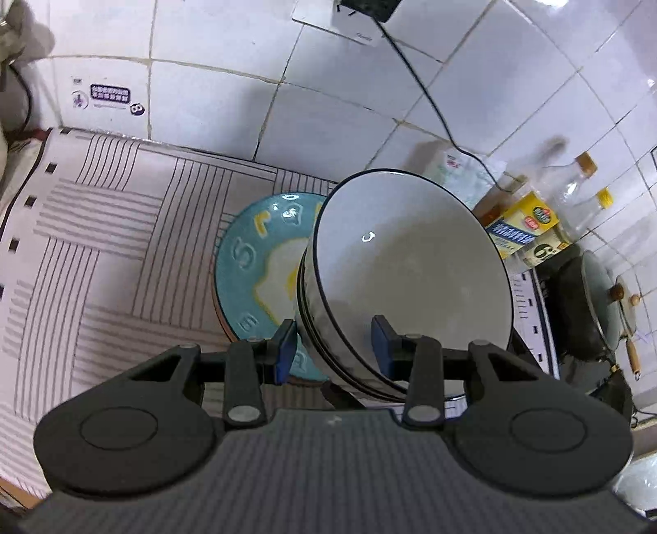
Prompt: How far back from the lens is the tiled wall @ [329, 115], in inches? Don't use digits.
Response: thirteen inches

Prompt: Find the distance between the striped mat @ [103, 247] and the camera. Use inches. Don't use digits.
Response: eleven inches

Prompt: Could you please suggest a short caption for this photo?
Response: Gripper by bowls on a kitchen counter

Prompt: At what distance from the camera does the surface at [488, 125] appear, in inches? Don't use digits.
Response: thirteen inches

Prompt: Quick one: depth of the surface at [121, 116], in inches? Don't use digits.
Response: twelve inches

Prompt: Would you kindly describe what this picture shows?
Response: A black gripper reaches towards a stack of white, dark-rimmed bowls beside a blue plate on a striped mat, with bottles and a dark pot near a white tiled wall.

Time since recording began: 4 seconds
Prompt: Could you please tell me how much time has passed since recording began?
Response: 4 seconds

